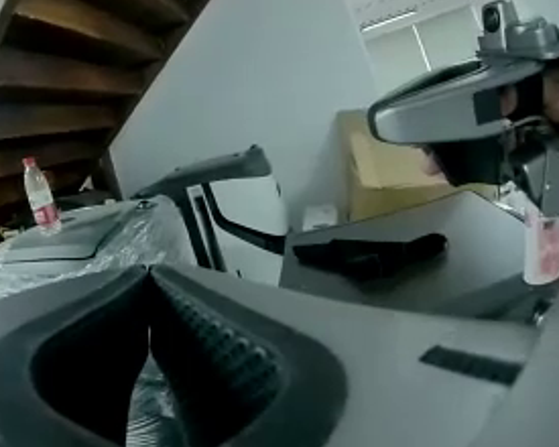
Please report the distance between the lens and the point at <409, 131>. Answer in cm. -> The camera is 19.2 cm from the point at <409, 131>.
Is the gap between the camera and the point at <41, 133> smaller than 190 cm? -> yes
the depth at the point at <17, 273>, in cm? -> Around 57.6 cm.
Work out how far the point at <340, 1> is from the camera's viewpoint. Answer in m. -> 1.518 m or so.
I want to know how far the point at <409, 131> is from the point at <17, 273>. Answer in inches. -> Straight line: 31.7 in.
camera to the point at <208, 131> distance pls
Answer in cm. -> Looks like 175.0 cm.
